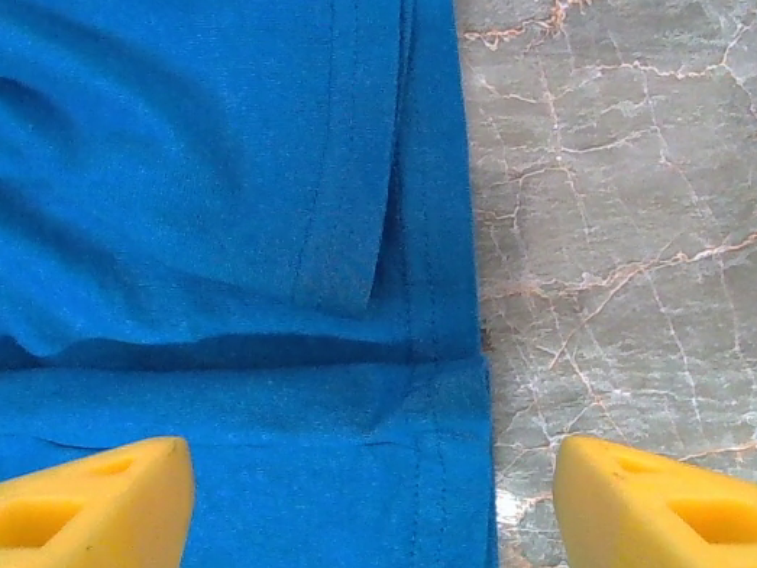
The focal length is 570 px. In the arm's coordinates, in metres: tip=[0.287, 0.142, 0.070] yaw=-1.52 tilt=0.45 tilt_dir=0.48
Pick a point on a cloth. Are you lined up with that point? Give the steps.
Cloth: at (185, 200)
Going straight down, the gripper lands at: (410, 383)
Offset right in the picture ~ -0.057 m
Offset up in the picture ~ 0.045 m
Picture right, in the arm's axes = (cos(yaw), sin(yaw)) = (cos(-1.52), sin(-1.52)) = (0.051, -0.999)
Picture up, in the arm's axes = (-sin(yaw), cos(yaw)) = (0.999, 0.051)
Move = offset right * picture right + offset up * picture up = -0.057 * (0.051, -0.999) + 0.045 * (0.999, 0.051) = (0.042, 0.059) m
Goal = tip + move = (0.287, 0.142) + (0.042, 0.059) = (0.329, 0.201) m
Length of the move = sqrt(0.042**2 + 0.059**2) = 0.072 m
Lined up (within 0.02 m)? 0.072 >= 0.02, so no
